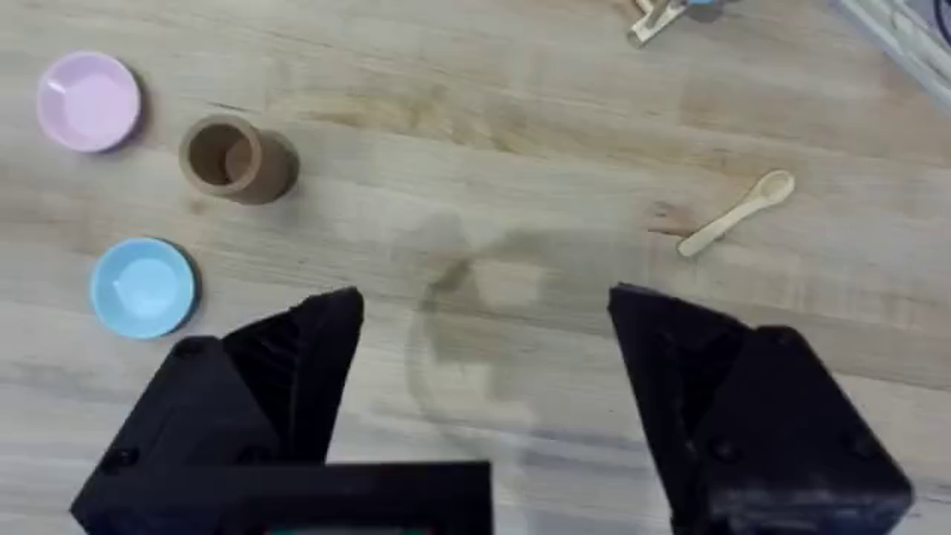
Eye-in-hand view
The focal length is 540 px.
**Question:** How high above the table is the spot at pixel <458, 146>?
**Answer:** around 0.0 inches

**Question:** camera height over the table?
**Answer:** around 17.4 inches

